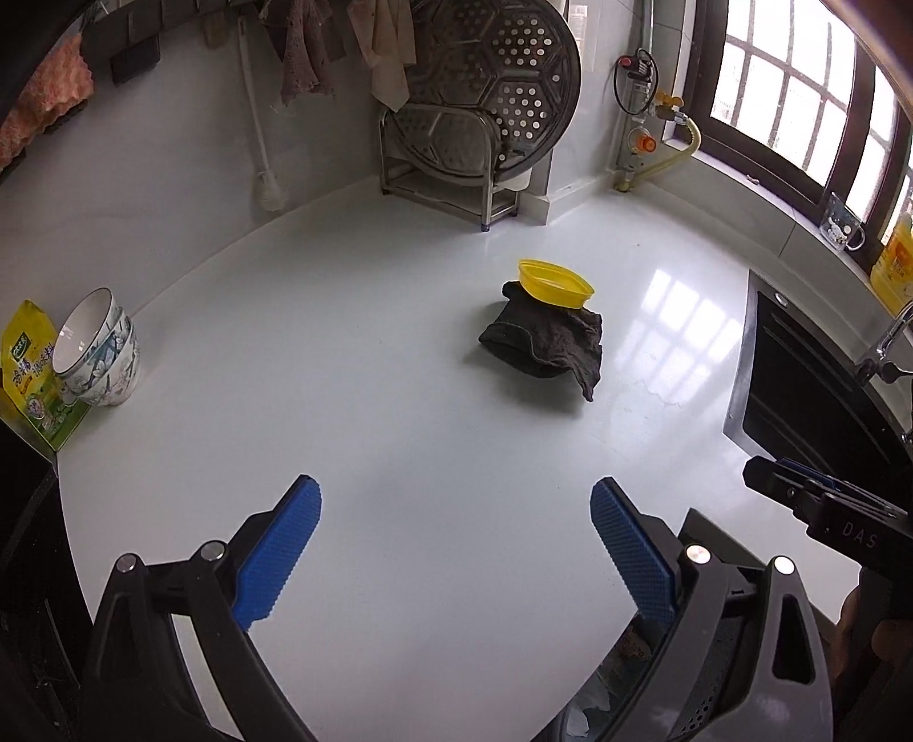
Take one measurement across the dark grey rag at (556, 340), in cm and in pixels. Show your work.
Real size ~ 10.0 cm
Edges: (499, 315), (600, 360)
Size in the image = sqrt((600 - 499)**2 + (360 - 315)**2) = 111 px
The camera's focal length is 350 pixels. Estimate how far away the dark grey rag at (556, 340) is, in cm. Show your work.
Depth = focal length * real size / size in the image = 350 * 10.0 / 111 = 31.5 cm
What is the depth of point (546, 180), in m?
0.42
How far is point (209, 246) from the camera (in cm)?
35.4
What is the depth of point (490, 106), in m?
0.33
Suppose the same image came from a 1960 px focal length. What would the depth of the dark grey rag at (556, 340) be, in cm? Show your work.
Depth = focal length * real size / size in the image = 1960 * 10.0 / 111 = 176.6 cm
